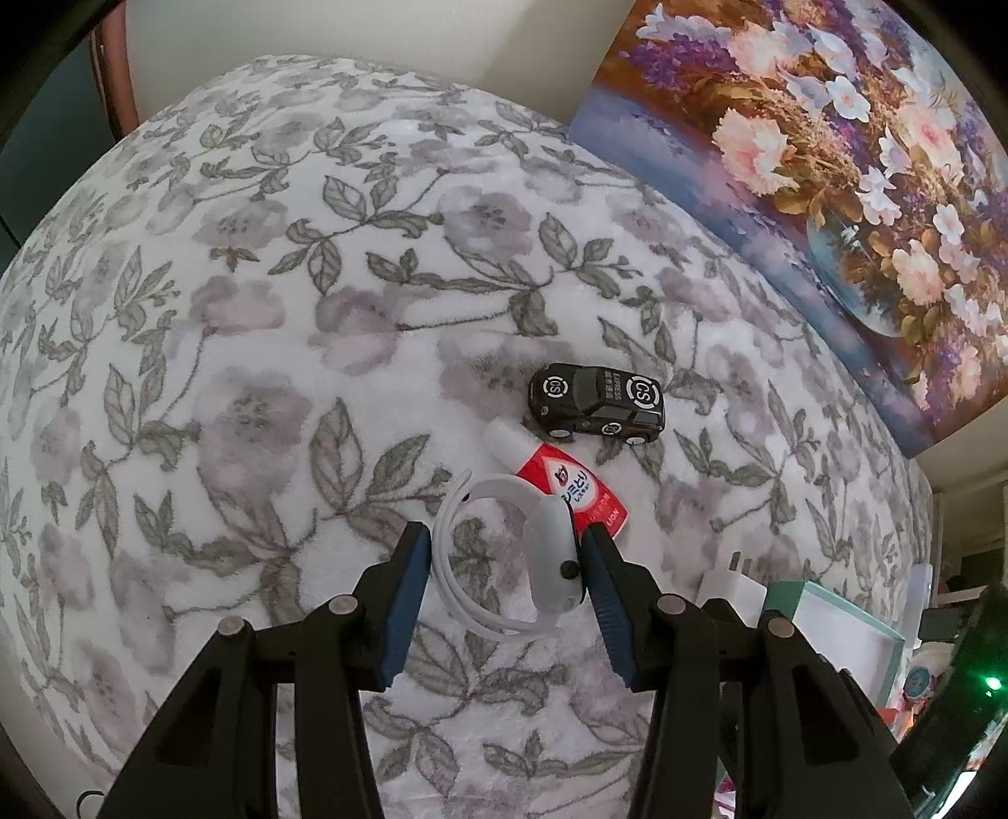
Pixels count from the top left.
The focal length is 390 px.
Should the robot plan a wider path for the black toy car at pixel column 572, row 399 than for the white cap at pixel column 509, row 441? yes
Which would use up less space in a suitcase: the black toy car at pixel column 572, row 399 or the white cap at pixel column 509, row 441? the white cap
